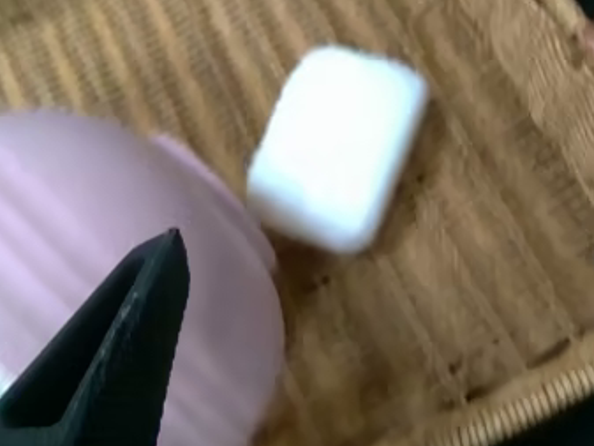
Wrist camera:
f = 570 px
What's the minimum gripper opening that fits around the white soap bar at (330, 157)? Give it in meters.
roughly 0.059 meters

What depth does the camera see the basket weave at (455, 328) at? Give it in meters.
That's 0.246 meters.

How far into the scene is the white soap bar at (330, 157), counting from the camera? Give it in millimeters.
The white soap bar at (330, 157) sits about 232 millimeters away.

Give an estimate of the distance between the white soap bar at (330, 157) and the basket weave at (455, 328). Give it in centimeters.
Just about 9.0 centimeters.

